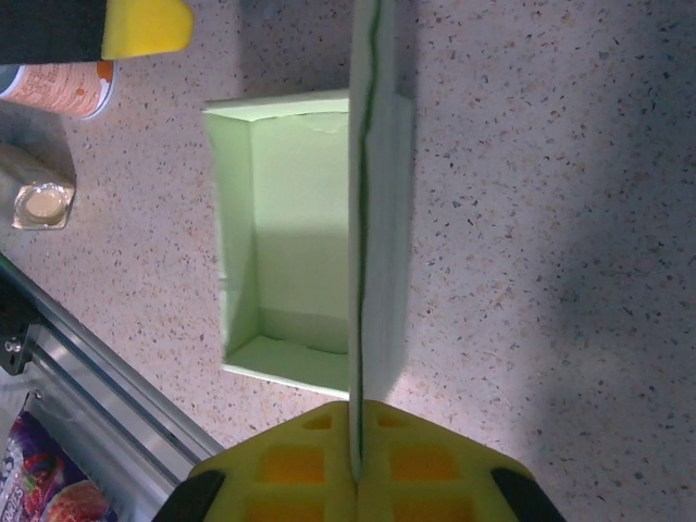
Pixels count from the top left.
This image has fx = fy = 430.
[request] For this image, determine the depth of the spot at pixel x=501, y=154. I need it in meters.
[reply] 0.218 m.
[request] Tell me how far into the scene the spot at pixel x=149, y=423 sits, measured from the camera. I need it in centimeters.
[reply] 33.9 cm.
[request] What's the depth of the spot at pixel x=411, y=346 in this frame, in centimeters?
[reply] 24.6 cm.
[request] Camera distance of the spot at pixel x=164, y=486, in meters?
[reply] 0.338 m.
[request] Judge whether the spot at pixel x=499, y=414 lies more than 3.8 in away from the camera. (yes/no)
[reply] Yes.
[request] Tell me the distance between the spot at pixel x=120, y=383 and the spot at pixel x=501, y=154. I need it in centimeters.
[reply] 33.6 cm.
